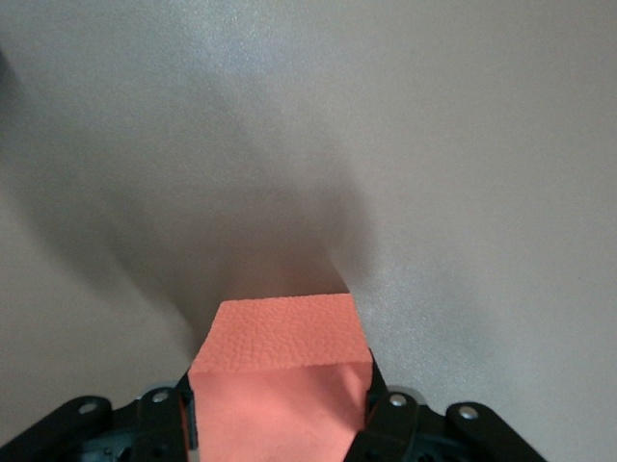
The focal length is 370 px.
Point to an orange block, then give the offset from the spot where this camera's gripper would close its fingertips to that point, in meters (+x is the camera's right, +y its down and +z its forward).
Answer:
(284, 346), offset (0.001, -0.024, -0.035)

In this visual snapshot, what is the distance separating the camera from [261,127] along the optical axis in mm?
155

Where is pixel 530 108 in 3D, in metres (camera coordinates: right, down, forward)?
(0.094, -0.054, 0.158)

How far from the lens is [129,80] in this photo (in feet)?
0.486

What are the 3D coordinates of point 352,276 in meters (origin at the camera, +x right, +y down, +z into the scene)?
(0.019, 0.019, 0.172)

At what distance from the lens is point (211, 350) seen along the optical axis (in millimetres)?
129

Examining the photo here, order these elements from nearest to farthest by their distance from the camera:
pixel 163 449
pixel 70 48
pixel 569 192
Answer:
pixel 163 449 < pixel 70 48 < pixel 569 192

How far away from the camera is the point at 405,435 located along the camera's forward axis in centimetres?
9.6

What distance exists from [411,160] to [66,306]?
168mm

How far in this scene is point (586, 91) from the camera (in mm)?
158

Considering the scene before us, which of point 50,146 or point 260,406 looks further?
point 50,146

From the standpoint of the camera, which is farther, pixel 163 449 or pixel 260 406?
pixel 260 406

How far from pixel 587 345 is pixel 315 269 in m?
0.143

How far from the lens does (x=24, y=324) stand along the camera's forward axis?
6.67 inches

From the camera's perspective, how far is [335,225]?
0.166 metres

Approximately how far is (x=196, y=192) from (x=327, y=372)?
0.092 metres

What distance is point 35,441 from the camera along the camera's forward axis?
0.302 ft

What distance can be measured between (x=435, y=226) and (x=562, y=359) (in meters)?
0.100
